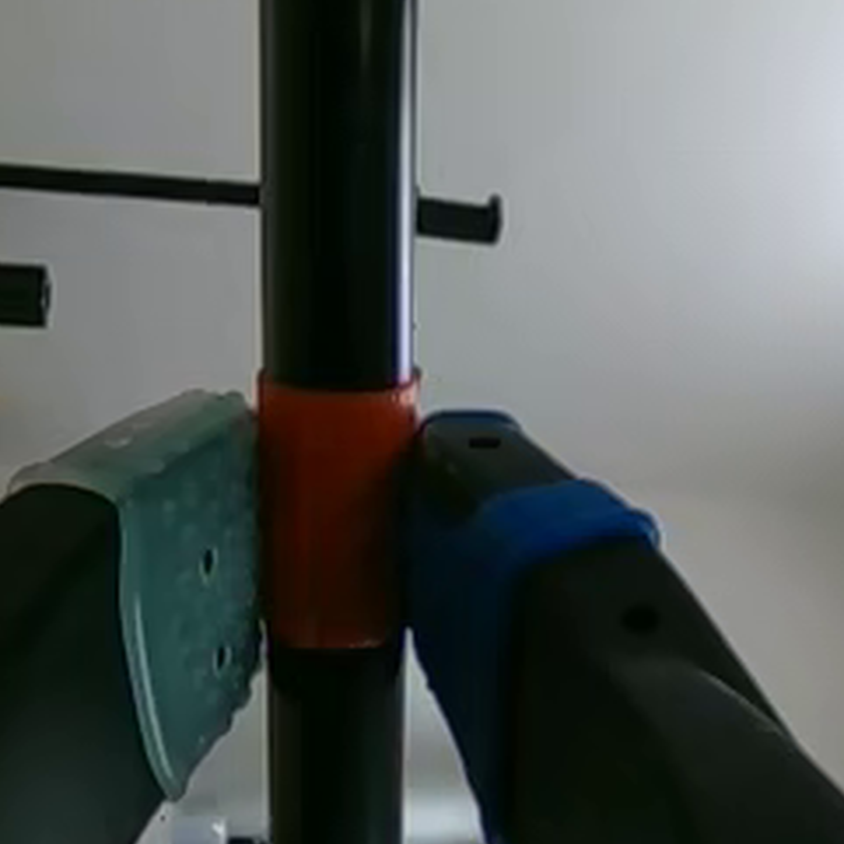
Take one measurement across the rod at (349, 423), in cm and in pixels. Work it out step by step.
Actual span ≈ 1.3 cm
Edges: (260, 423), (411, 423)
Apparent span = 411 - 260 = 151 px
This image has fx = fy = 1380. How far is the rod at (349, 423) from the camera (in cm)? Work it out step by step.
Depth = focal length × actual span / apparent span = 1380 × 1.3 / 151 = 11.9 cm
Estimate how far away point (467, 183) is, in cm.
184.8
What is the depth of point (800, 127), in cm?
173.4
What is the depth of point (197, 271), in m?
2.04
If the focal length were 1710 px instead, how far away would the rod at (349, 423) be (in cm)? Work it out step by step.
Depth = focal length × actual span / apparent span = 1710 × 1.3 / 151 = 14.7 cm
